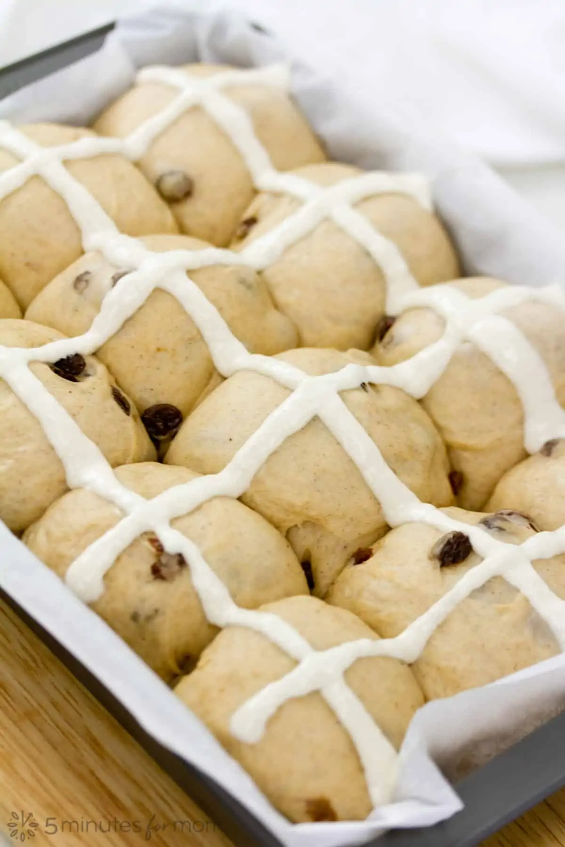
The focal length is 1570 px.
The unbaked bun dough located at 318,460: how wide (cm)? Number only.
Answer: 7
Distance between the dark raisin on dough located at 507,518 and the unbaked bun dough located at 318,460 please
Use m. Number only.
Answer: 0.05
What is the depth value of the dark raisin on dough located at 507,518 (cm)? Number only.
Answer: 41
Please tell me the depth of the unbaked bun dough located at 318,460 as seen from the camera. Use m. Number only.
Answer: 0.40
